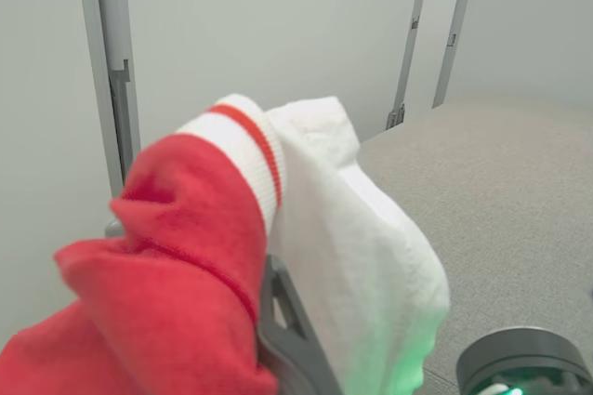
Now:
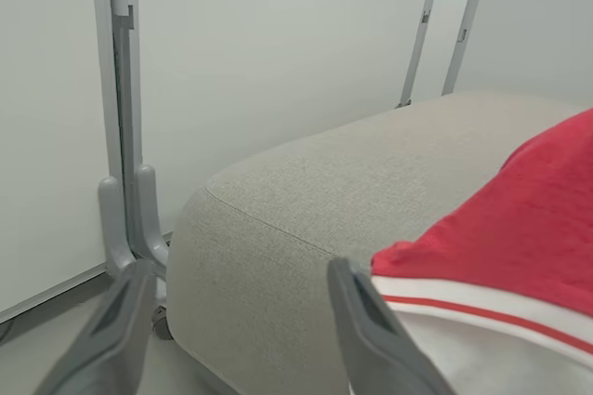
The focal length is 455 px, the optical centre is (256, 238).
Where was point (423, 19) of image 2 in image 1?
[412, 25]
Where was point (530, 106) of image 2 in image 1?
[518, 121]
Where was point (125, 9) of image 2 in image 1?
[121, 64]
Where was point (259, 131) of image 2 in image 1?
hidden
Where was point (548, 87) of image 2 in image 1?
[539, 89]
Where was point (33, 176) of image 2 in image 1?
[44, 230]
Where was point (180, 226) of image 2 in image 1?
hidden
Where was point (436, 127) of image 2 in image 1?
[425, 160]
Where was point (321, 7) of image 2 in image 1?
[310, 31]
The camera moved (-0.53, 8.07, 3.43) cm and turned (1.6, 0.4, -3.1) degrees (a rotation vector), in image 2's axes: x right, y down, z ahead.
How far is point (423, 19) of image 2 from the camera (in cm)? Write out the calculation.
Match in image 1: (412, 25)
Lens distortion: small
Without the rotation = (412, 25) rotated by (-1.6, -0.4, 3.1) degrees = (417, 49)
Shift in y = 49 - 19 = 30 px
Pixels from centre = 49 - 238 = -189 px
Depth = (focal length * move down - pixels from centre * move ahead) / shift = (455 * 8.07 - (-189) * 3.43) / 30 = (3671.85 - (-648.27)) / 30 = 4320.12 / 30 = 144.0 cm
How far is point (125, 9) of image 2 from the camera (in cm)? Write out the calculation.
Match in image 1: (121, 64)
Lens distortion: small
Without the rotation = (121, 64) rotated by (-1.6, -0.4, 3.1) degrees = (128, 71)
Shift in y = 71 - 9 = 62 px
Pixels from centre = 71 - 238 = -167 px
Depth = (focal length * move down - pixels from centre * move ahead) / shift = (455 * 8.07 - (-167) * 3.43) / 62 = (3671.85 - (-572.81)) / 62 = 4244.66 / 62 = 68.5 cm
